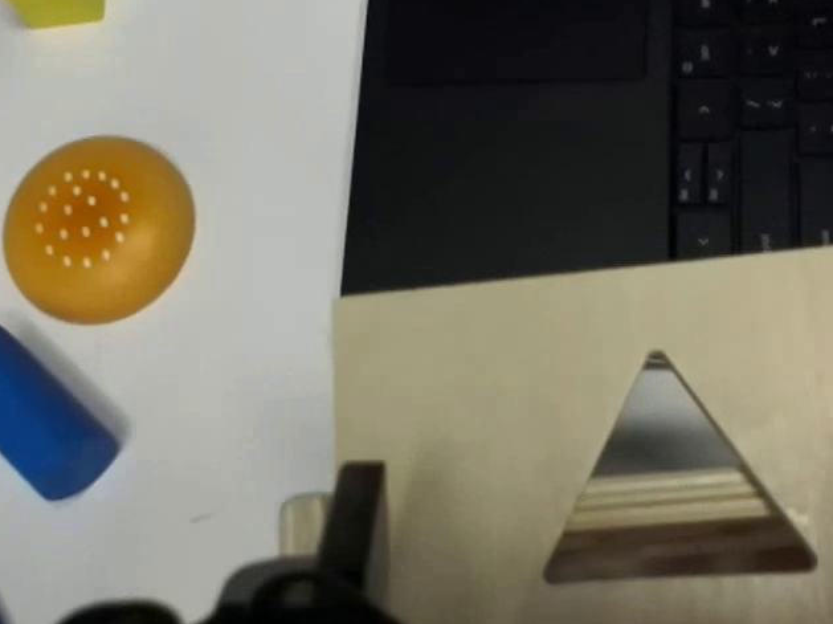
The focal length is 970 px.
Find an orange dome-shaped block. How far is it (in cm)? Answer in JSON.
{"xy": [98, 235], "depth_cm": 33.8}
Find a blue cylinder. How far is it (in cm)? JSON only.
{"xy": [33, 420], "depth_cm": 31.5}
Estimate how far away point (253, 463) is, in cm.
32.9
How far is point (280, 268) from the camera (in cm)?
34.3
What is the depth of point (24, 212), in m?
0.346
